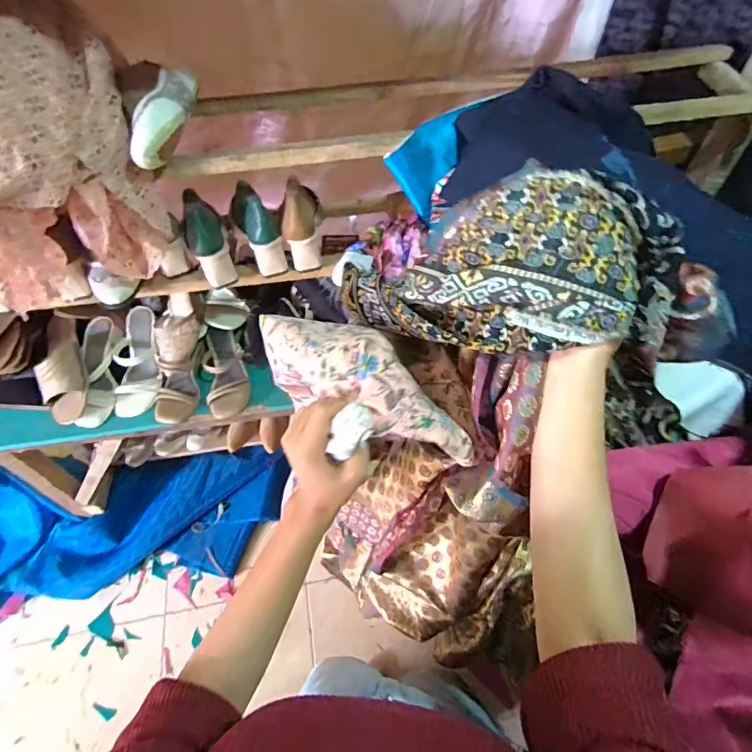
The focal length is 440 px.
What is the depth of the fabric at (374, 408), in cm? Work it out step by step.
Endpoints: (259, 317), (472, 462)
Physical span ≈ 24.1 cm
Span in pixels = √((472 − 259)² + (462 − 317)²) = 258 px
Distance from the camera = focal length × physical span / span in pixels = 440 × 24.1 / 258 = 41.1 cm
